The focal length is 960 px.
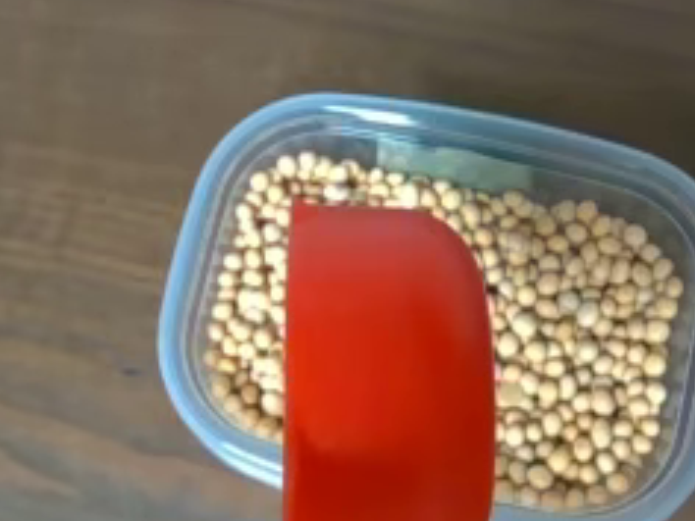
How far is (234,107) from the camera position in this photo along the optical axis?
370mm

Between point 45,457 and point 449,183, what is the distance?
0.17m

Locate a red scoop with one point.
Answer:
[387, 413]

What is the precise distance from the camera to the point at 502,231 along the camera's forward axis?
0.992ft

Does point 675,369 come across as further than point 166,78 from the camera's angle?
No

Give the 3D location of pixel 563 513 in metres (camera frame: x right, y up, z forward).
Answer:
(0.061, -0.072, 0.269)

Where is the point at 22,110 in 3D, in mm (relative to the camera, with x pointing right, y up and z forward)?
(-128, 59, 374)

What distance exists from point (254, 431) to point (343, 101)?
101mm

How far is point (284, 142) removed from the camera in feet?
0.97

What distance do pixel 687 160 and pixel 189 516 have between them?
221 millimetres

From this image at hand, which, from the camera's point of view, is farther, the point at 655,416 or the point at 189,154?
the point at 189,154

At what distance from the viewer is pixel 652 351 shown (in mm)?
283

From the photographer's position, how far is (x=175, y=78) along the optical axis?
37.4cm

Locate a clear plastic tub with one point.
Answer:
(684, 448)

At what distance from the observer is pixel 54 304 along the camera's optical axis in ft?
1.16

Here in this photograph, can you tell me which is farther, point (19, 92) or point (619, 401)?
point (19, 92)

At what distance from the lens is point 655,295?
286 millimetres

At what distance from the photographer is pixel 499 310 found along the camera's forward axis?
0.971 feet

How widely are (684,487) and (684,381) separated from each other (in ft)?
0.10
